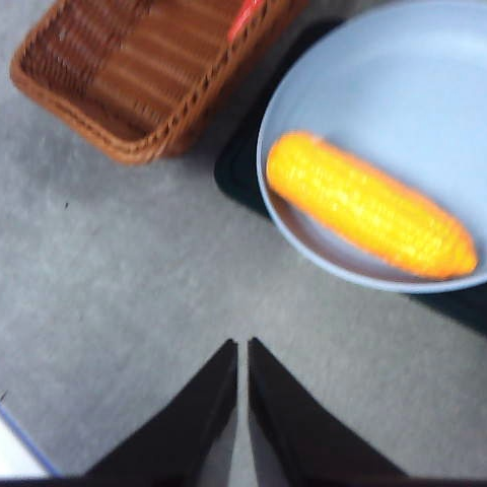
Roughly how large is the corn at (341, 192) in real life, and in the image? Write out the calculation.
Real size ≈ 13.6 cm
Opposite edges: (270, 151), (473, 269)
Size in pixels = √((473 − 270)² + (269 − 151)²) = 235 px
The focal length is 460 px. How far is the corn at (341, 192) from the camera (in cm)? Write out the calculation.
Distance from the camera = focal length × real size / size in pixels = 460 × 13.6 / 235 = 26.6 cm
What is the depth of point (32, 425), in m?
0.33
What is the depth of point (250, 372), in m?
0.10
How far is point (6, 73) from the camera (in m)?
0.48
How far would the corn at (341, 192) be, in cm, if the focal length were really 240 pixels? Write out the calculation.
Distance from the camera = focal length × real size / size in pixels = 240 × 13.6 / 235 = 13.9 cm
